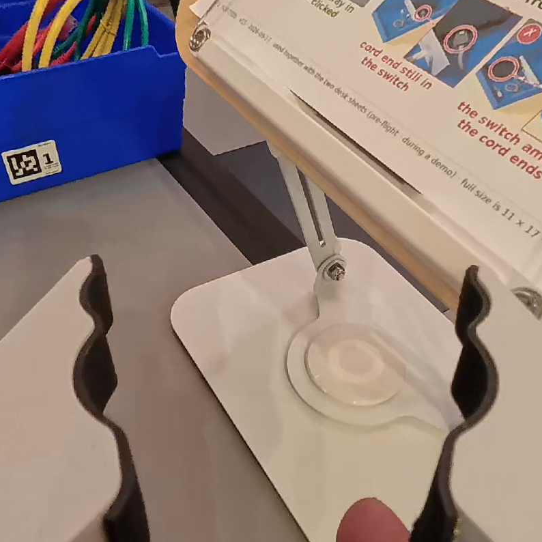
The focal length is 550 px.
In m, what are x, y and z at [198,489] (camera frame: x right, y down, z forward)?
(-0.039, 0.117, 0.284)

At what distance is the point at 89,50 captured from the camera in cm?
51.8

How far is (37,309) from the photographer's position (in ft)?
0.357

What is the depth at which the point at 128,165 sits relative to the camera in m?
0.505

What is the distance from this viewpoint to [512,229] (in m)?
0.164

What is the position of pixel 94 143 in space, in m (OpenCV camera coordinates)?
(-0.145, -0.102, 0.465)

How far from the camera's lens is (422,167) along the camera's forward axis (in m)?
0.188

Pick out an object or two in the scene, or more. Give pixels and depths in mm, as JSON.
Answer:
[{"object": "white stand", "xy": [336, 368], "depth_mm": 335}]

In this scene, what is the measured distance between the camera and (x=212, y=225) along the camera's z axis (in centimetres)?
44.7

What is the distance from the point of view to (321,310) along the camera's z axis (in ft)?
1.224

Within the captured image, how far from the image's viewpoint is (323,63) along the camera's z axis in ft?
0.757
